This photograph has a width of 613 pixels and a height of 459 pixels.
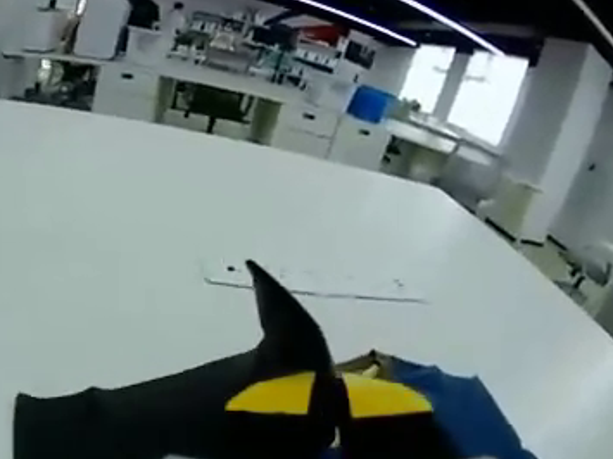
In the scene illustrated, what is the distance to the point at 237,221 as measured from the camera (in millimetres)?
518

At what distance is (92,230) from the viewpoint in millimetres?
381

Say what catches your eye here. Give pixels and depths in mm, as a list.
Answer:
- blue sleeve (446, 404): 295 mm
- strip (308, 283): 431 mm
- black sleeve (101, 447): 172 mm

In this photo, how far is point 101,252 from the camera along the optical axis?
352 mm

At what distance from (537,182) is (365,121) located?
2.60 meters

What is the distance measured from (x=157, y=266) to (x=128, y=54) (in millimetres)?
2079

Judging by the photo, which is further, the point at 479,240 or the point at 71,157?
the point at 479,240

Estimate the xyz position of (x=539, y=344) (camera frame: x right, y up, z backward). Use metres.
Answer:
(0.344, -0.173, -0.444)

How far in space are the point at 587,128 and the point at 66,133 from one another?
16.444ft

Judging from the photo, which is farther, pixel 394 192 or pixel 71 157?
pixel 394 192

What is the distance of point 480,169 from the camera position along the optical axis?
2.50 metres

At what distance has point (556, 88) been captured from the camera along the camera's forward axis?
341.9 cm

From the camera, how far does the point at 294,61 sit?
5456 mm

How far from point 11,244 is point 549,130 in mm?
4668

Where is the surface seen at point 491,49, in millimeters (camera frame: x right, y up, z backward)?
(3061, 3023, -5002)

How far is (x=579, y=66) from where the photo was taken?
3.10 metres

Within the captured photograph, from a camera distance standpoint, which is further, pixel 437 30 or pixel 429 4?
pixel 437 30

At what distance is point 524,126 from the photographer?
3.89m
